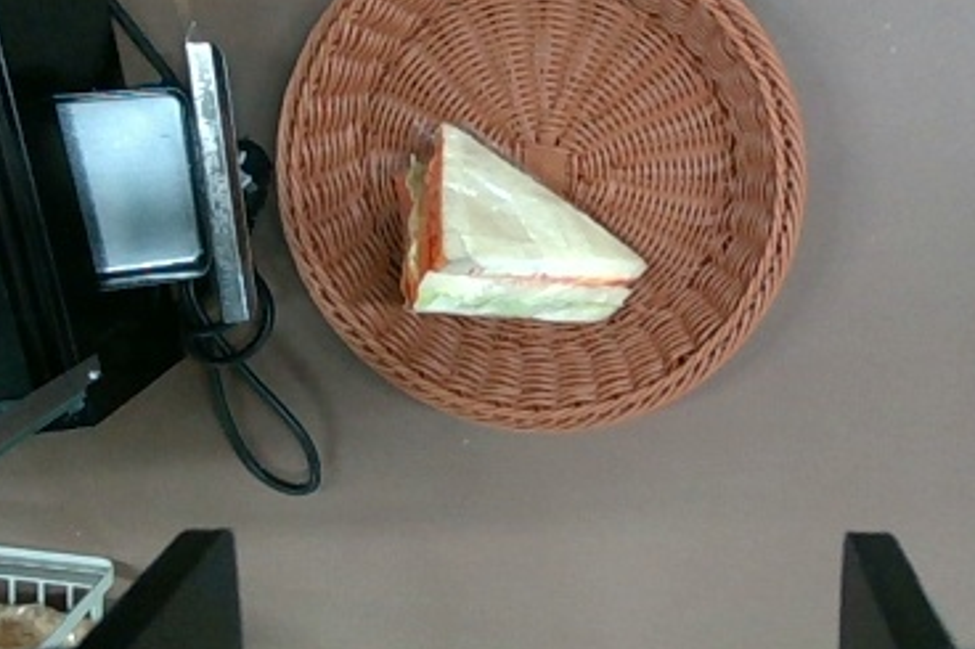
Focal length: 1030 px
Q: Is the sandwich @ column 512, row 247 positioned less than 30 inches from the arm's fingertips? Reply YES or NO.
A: YES
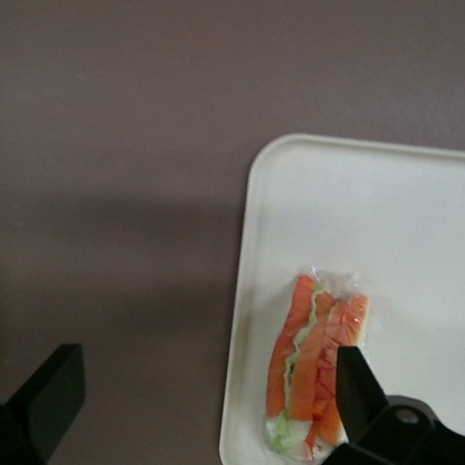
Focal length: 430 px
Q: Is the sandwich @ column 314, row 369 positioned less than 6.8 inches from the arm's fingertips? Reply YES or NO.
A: YES
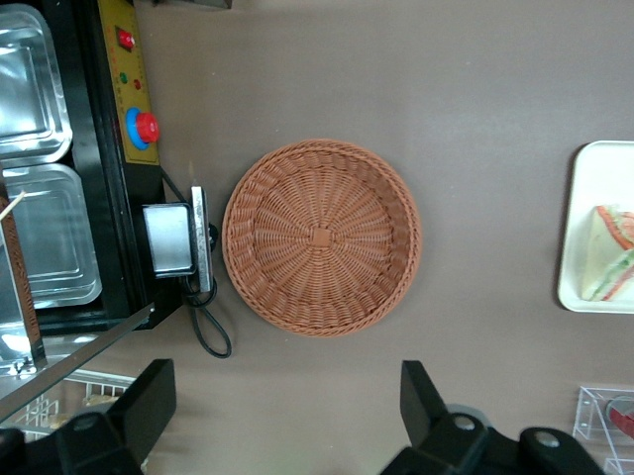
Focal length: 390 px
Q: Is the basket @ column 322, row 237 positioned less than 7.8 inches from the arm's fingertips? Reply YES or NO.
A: NO
